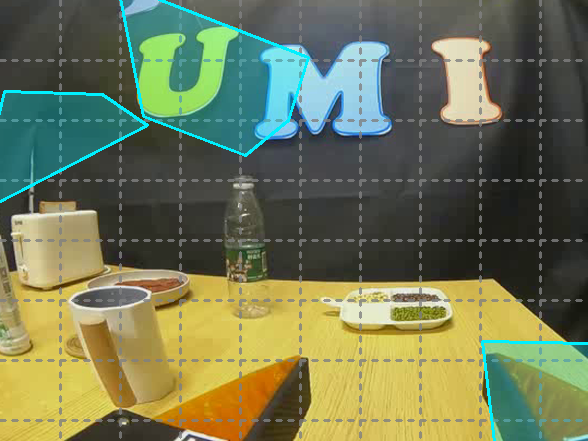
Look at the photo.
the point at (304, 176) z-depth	88 centimeters
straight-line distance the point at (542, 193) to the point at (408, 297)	54 centimeters
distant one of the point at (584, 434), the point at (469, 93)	the point at (469, 93)
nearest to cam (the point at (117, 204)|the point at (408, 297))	the point at (408, 297)
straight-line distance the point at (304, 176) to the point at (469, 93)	49 centimeters
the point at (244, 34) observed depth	91 centimeters
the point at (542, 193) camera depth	73 centimeters
